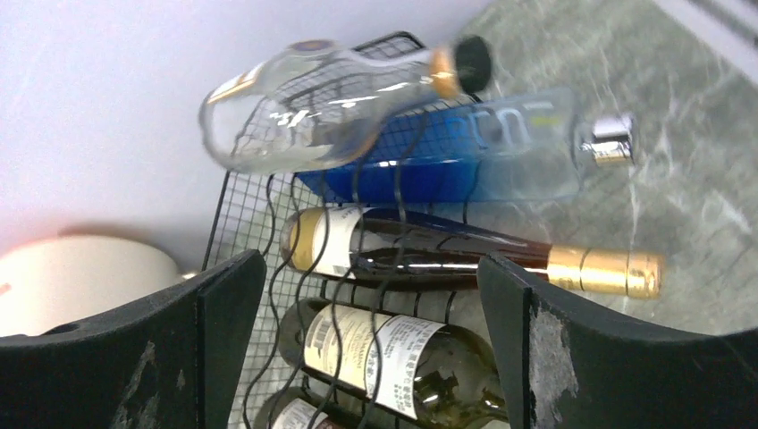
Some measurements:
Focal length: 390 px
If the robot picked up the wine bottle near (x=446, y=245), it would carry it to the silver cap near (x=609, y=147) by moving it to the right in the frame.
The way the wine bottle must go, vertically in the frame, to land at the silver cap near (x=609, y=147) is up.
